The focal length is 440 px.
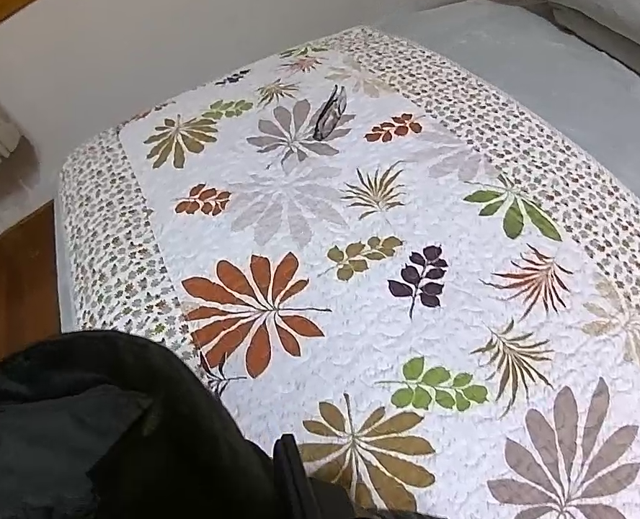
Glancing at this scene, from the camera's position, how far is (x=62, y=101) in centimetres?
111.5

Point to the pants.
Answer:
[122,441]

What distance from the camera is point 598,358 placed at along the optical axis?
0.401m

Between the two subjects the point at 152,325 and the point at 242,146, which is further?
the point at 242,146

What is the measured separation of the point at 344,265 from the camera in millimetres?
506

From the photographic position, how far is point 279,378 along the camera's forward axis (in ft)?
1.396

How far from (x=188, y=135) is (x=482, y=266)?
1.662ft

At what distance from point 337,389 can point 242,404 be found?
9.4 cm

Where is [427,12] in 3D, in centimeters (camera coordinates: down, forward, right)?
(-61.4, 95.8, 29.3)

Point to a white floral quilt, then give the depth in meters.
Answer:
[404, 304], 0.468 meters

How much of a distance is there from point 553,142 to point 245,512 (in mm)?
688

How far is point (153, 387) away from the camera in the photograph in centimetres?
9.9

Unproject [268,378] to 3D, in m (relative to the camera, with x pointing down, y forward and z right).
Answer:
(0.118, 0.426, -0.050)

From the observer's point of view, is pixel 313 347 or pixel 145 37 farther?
pixel 145 37

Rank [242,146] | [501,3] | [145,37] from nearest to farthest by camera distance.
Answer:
[242,146] < [501,3] < [145,37]

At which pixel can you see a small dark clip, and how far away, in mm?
(330,114), 698 mm

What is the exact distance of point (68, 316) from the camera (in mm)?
548

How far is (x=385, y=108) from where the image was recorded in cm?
69.2

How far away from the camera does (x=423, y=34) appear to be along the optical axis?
0.868 metres

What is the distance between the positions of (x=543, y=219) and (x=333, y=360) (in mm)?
331
